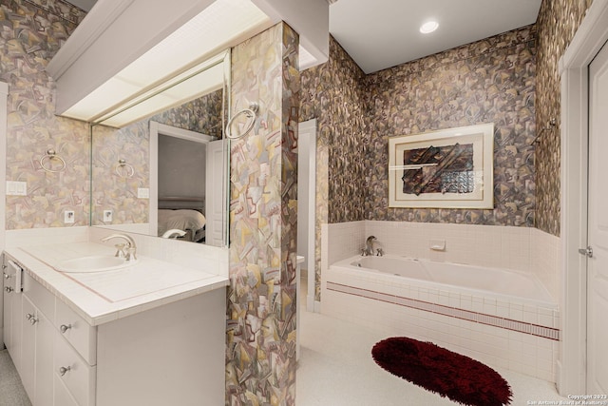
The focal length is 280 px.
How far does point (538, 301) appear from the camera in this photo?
1.89 metres

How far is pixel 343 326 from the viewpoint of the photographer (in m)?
2.64

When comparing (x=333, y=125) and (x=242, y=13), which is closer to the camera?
(x=242, y=13)

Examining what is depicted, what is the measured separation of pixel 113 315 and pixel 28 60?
2.50 metres

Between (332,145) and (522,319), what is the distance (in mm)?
2160

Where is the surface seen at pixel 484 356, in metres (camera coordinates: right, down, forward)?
(1.34, 1.14, 2.06)

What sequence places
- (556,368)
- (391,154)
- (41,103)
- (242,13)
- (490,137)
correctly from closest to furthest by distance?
1. (242,13)
2. (556,368)
3. (41,103)
4. (490,137)
5. (391,154)

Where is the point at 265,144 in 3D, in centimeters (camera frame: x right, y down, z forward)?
(-18, -27, 127)

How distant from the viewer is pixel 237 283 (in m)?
1.37

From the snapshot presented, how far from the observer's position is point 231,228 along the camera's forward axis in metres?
1.40

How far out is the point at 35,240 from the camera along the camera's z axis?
2.22 metres

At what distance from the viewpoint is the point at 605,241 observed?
138 cm

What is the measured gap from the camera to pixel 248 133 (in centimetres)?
134

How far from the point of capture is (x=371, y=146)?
3617 millimetres

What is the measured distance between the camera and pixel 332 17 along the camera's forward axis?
2.60 meters

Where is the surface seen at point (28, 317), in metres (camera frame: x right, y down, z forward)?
(-1.48, 0.61, 1.49)

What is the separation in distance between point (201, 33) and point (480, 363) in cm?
274

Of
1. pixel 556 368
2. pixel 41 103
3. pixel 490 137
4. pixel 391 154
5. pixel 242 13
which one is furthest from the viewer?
pixel 391 154

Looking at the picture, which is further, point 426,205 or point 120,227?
point 426,205

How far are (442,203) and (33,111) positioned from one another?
3.91 m

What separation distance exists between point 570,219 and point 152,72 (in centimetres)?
265

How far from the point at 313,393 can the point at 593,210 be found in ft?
6.28

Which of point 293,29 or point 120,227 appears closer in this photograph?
point 293,29
